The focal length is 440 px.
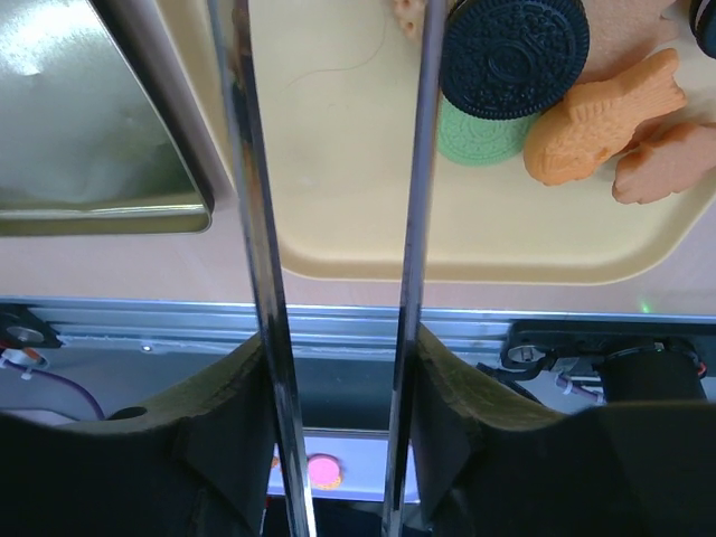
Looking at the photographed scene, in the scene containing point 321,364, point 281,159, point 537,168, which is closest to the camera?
point 537,168

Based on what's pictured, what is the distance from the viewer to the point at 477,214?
231 mm

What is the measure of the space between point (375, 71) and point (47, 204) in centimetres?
21.0

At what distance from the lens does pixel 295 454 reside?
11.9cm

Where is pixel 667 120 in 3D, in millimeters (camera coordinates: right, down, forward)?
(120, -59, 171)

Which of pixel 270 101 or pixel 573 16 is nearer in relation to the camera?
pixel 573 16

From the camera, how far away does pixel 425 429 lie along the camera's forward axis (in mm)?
94

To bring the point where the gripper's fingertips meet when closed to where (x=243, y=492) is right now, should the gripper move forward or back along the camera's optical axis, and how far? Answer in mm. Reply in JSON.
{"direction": "back", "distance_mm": 62}

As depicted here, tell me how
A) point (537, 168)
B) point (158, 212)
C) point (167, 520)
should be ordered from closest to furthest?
point (167, 520)
point (537, 168)
point (158, 212)

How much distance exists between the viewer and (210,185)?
0.764 ft

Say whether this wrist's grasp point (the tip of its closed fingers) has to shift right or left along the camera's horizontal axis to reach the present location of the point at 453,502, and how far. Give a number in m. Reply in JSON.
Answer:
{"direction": "right", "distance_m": 0.020}

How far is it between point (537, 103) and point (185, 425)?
144mm

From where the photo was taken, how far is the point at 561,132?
0.157m

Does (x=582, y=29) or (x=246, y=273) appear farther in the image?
(x=246, y=273)

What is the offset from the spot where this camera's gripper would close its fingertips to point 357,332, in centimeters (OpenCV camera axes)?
(0.3, 3.0, 21.1)

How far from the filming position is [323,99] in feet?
0.599

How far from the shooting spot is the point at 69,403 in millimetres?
598

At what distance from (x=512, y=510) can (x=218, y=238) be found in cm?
24.9

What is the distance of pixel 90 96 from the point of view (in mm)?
192

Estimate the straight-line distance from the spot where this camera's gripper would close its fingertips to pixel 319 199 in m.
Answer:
0.103

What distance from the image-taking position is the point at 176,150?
0.206 meters

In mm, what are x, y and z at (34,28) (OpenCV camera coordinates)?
(-125, -94, 168)

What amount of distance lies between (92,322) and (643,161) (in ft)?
1.390

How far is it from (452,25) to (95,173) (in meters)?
0.196

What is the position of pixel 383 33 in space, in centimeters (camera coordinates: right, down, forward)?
(0.8, -8.6, 15.8)

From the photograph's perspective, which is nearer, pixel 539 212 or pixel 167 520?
pixel 167 520

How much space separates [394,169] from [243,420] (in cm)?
15.2
